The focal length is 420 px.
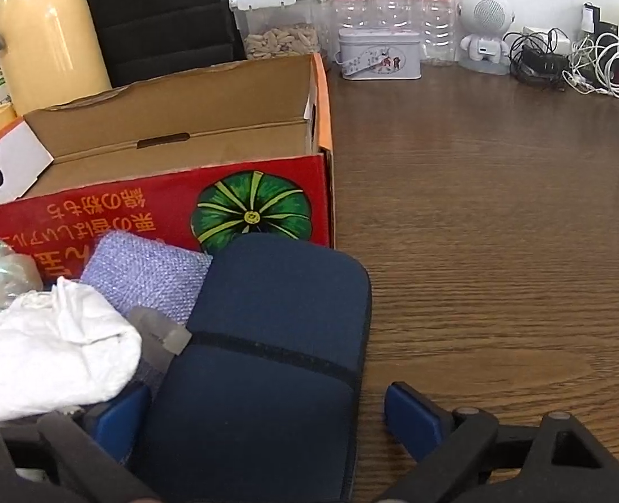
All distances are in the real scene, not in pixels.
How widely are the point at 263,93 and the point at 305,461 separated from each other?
1.121 feet

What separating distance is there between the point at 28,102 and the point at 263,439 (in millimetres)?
528

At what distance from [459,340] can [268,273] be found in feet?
0.306

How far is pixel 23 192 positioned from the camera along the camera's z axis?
36.1 centimetres

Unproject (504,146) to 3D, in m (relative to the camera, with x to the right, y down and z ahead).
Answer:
(0.177, -0.096, 0.343)

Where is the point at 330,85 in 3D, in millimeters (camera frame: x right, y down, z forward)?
(29, -211, 508)

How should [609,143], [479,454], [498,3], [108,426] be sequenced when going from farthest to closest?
[498,3], [609,143], [108,426], [479,454]

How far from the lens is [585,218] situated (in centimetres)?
25.4

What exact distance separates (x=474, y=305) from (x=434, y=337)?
0.031 m

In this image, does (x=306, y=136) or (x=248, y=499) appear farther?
(x=306, y=136)

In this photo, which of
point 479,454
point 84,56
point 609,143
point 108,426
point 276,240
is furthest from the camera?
point 84,56

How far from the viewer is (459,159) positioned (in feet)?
1.072

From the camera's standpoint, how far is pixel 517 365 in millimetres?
170

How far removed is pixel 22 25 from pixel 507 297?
0.564 metres

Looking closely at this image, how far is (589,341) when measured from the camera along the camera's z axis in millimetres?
174

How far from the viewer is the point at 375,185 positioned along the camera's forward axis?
0.980ft

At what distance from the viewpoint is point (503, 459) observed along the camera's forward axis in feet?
0.259

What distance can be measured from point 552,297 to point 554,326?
0.072ft

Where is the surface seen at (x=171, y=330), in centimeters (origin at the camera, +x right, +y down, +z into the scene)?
(-5.1, 2.9, 14.7)

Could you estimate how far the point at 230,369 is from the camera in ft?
0.450

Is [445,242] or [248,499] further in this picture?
[445,242]

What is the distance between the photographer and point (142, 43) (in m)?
0.525

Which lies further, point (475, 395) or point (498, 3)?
point (498, 3)
